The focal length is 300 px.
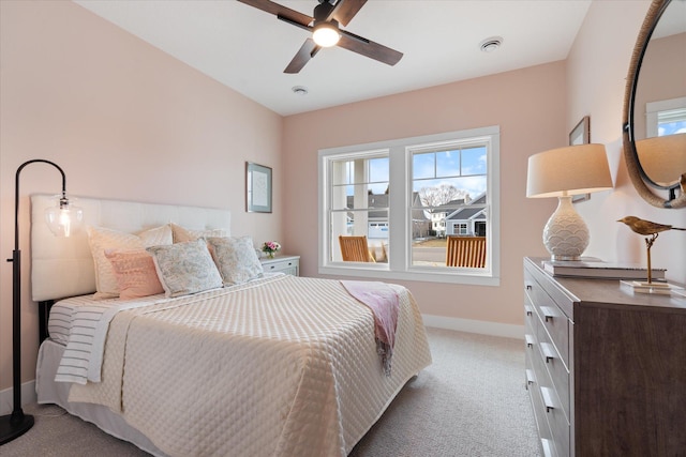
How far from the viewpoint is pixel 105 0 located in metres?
2.26

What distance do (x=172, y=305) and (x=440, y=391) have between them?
191 cm

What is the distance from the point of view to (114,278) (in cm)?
208

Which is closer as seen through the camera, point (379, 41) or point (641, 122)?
point (641, 122)

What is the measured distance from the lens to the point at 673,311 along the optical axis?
771mm

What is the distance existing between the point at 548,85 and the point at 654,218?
7.95 ft

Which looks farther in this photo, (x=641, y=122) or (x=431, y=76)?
(x=431, y=76)

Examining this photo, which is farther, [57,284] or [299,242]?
[299,242]

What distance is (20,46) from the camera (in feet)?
6.57

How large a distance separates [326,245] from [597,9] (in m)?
3.48

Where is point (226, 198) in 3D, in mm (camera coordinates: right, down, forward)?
(-1384, -357, 3619)

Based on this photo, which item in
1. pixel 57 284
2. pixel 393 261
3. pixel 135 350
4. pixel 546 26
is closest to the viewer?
pixel 135 350

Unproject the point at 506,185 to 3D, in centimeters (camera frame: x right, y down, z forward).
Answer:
(177, -46, 329)

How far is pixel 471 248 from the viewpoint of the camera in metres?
3.55

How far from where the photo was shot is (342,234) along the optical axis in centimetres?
443

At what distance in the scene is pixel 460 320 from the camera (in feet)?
11.5

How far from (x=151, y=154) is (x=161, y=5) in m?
1.20

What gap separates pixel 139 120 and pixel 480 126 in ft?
11.2

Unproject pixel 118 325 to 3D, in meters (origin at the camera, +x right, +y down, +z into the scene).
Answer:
(-1.20, 0.52, 1.63)

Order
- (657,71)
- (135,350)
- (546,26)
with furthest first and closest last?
1. (546,26)
2. (135,350)
3. (657,71)

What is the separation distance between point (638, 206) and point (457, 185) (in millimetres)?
2191

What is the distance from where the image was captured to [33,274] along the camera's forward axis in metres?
1.99

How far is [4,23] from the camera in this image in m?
1.93
